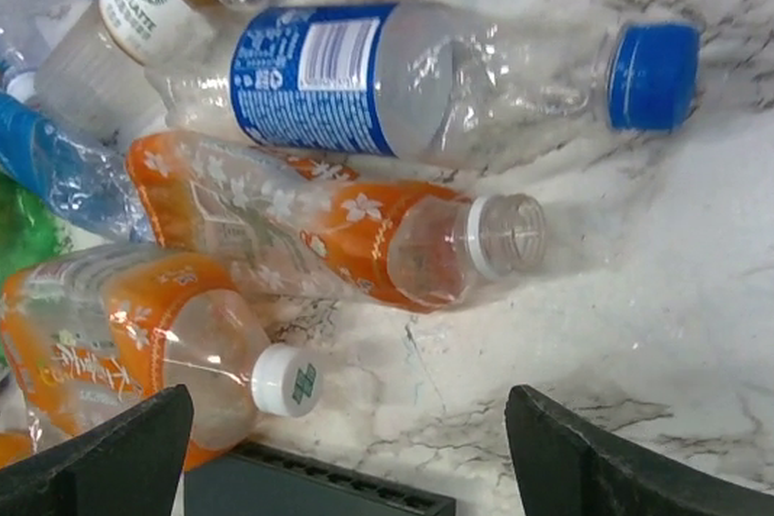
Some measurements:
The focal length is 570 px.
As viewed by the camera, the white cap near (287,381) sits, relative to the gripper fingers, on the left.
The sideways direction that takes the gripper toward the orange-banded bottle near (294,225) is left.
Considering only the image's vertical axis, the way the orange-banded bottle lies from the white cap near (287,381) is up.
